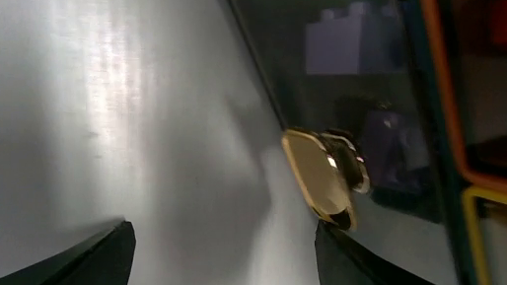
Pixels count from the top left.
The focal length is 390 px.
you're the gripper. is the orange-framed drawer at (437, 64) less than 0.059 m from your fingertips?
no

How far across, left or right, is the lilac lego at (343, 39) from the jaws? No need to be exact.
right: 0.03 m

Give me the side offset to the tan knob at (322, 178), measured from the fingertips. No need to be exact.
right: 0.03 m

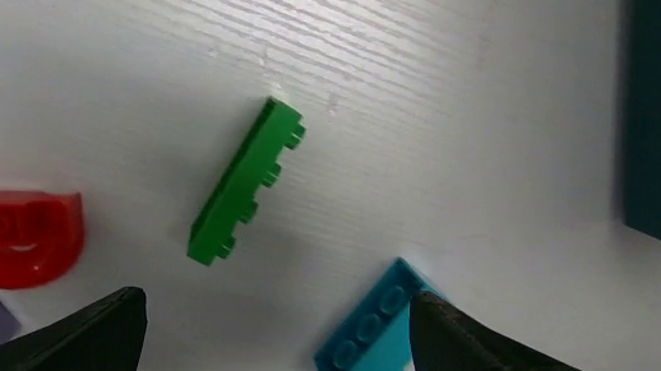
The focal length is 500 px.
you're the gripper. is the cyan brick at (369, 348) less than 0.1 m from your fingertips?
yes

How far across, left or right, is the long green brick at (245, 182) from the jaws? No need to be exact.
left: 0.01 m

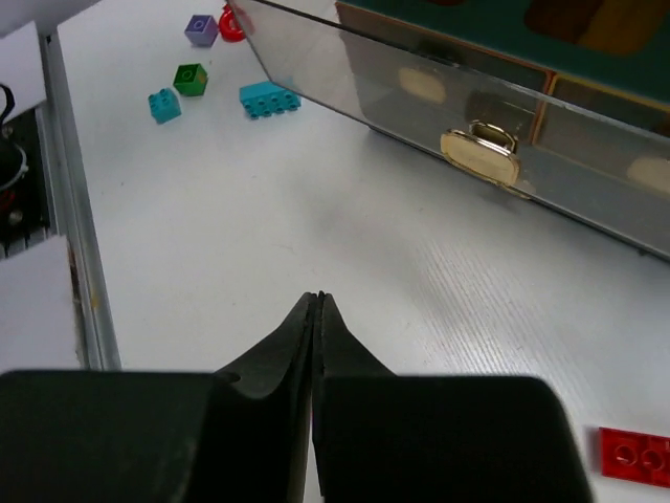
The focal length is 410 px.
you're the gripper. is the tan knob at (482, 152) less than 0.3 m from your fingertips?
yes

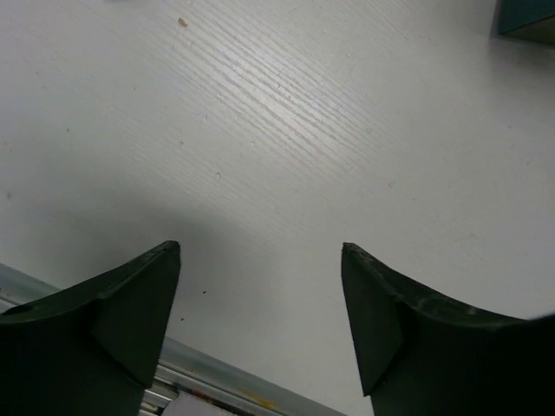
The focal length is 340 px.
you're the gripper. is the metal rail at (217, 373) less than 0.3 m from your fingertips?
yes

